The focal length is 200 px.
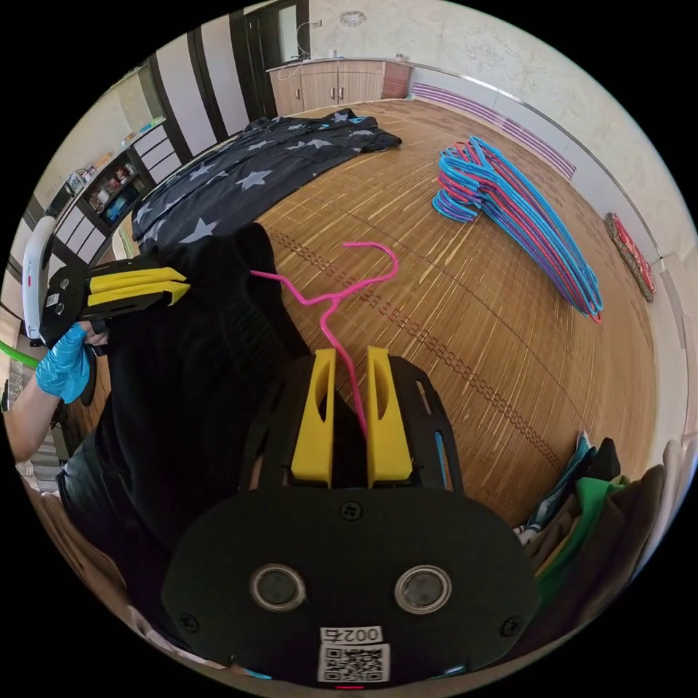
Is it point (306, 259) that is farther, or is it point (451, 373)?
point (306, 259)

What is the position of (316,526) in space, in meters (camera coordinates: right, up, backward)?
(-0.009, -0.045, -0.040)

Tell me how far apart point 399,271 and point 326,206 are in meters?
0.15

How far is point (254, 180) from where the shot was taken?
0.27m

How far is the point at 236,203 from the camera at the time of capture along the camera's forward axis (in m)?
0.25

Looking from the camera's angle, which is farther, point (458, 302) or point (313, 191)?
point (313, 191)

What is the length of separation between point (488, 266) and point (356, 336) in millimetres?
216

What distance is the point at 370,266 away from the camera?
8.53 inches

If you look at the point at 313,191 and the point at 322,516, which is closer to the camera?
the point at 322,516

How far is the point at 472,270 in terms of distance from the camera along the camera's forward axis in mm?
226

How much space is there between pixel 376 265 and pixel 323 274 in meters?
0.06

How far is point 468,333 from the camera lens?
0.660 feet

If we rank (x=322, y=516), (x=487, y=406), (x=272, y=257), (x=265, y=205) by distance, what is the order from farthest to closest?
(x=265, y=205)
(x=272, y=257)
(x=487, y=406)
(x=322, y=516)

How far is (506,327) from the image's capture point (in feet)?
0.68

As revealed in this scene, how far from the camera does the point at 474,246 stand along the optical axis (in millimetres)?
239

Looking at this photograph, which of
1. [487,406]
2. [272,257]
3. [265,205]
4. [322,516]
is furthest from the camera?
[265,205]

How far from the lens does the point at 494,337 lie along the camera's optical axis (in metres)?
0.20

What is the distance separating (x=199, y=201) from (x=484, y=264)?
0.50 meters

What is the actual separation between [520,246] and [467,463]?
1.173 feet

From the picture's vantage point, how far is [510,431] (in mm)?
175

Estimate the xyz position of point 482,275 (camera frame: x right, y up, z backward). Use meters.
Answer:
(0.173, 0.102, -0.226)

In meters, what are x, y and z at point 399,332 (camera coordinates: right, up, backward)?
(0.047, 0.019, -0.197)

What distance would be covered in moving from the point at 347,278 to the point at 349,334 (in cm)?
6.5
